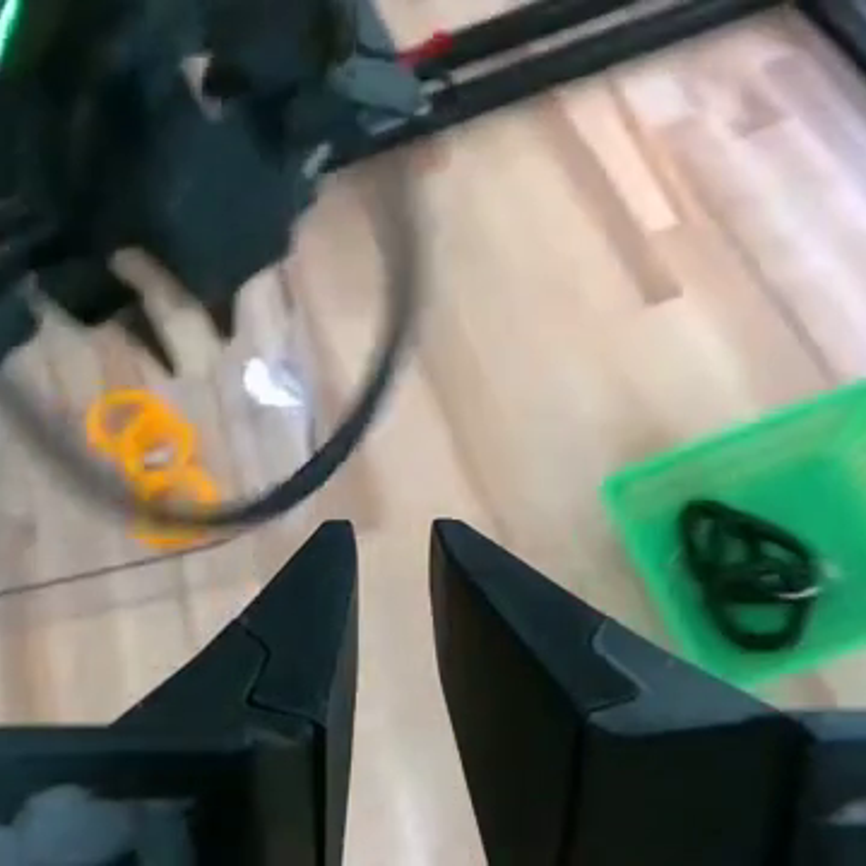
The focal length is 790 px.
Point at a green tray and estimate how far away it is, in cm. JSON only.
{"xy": [835, 467], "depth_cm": 41.9}
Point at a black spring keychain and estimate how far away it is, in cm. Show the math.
Pixel: (751, 561)
Opposite edges: (720, 630), (762, 520)
Span in pixels = √((762 − 720)² + (630 − 520)²) = 118 px
True span ≈ 6.2 cm
Distance = focal length × true span / span in pixels = 790 × 6.2 / 118 = 41.5 cm
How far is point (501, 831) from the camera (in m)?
0.08
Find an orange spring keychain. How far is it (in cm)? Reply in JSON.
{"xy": [140, 434], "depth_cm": 51.9}
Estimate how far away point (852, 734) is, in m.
0.04
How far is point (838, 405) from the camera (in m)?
0.39
